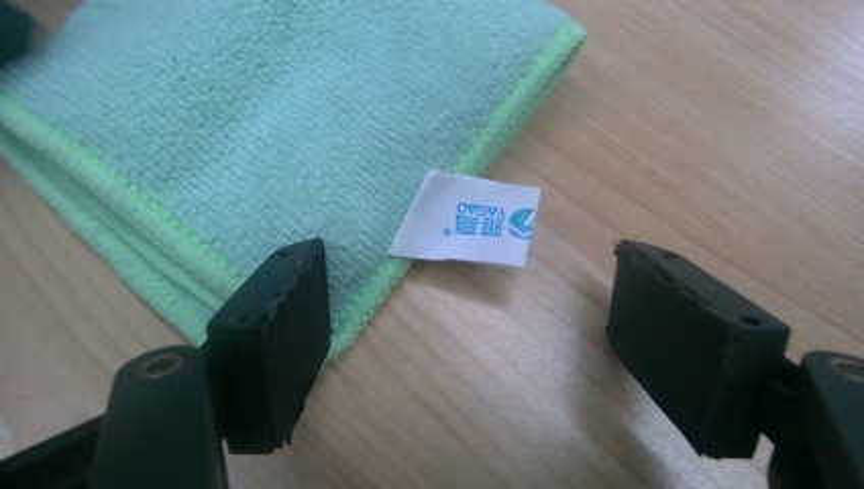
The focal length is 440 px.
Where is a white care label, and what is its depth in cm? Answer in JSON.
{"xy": [471, 214], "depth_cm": 11.0}
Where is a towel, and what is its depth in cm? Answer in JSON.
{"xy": [229, 127], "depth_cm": 12.1}
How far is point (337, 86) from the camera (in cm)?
11.5
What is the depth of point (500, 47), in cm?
10.3
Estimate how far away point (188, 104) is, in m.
0.12
